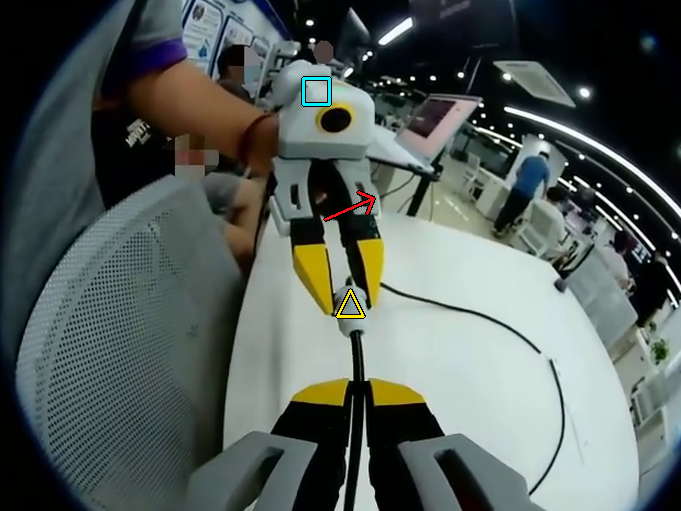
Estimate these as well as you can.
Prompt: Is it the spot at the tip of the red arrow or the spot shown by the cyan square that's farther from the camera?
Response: the spot at the tip of the red arrow

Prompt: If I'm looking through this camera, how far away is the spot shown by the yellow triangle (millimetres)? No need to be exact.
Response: around 152 mm

